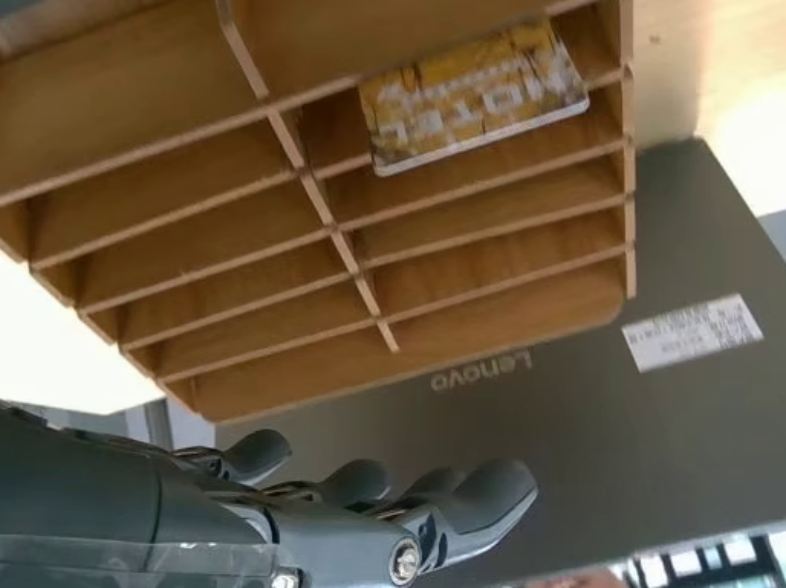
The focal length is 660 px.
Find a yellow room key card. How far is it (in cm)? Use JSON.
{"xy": [493, 89], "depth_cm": 16.2}
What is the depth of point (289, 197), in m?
0.226
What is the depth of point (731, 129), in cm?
42.9
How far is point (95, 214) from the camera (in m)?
0.219
